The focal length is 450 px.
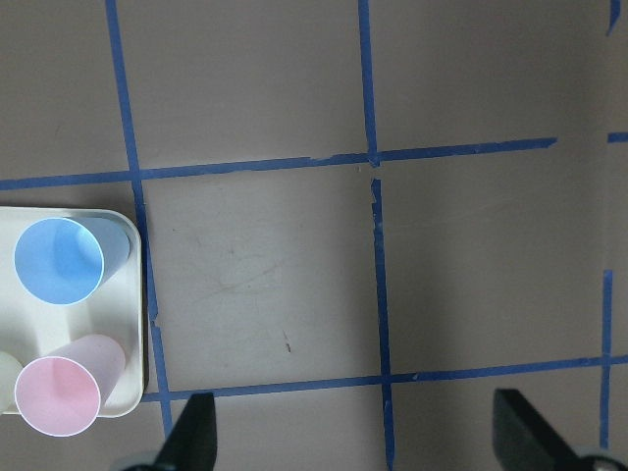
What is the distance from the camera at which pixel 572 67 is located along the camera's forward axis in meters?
0.447

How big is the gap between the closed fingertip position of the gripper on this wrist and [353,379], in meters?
0.350

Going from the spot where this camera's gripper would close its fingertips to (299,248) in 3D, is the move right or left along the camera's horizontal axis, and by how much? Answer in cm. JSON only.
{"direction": "left", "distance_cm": 3.0}

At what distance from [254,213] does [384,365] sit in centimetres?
21.5

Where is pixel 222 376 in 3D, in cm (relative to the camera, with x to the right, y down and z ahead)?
(-10.2, 15.0, 49.2)

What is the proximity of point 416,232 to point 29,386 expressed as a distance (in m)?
0.393

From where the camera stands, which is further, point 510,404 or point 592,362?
point 592,362

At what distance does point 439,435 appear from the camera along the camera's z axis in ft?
1.663

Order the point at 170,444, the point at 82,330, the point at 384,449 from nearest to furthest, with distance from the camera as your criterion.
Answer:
1. the point at 170,444
2. the point at 82,330
3. the point at 384,449

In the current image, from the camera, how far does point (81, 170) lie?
0.455 metres

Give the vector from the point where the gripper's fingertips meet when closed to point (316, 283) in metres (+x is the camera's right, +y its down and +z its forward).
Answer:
(-0.013, -0.009, 0.317)

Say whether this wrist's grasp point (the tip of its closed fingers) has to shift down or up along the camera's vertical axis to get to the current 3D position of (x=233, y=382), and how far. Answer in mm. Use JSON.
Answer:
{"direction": "down", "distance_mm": 100}

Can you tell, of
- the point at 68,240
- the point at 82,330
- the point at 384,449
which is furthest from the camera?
the point at 384,449

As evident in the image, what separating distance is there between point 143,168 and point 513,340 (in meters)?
0.427

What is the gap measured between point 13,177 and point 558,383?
0.614 metres

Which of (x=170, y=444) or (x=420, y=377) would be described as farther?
(x=420, y=377)

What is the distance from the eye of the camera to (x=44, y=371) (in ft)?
1.393

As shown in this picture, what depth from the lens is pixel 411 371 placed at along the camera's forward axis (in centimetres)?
49.5

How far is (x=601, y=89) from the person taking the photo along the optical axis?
0.451 m

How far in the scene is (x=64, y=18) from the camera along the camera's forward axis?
432 millimetres

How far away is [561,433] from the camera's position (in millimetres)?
509

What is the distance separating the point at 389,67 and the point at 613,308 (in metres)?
0.350

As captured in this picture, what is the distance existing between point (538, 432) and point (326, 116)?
377 millimetres

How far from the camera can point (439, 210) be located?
46.8 cm

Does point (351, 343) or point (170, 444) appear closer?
point (170, 444)

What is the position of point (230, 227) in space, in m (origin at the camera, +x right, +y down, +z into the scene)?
(-0.089, -0.010, 0.467)

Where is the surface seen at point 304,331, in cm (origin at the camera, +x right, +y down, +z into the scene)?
(-1.3, 10.0, 48.6)
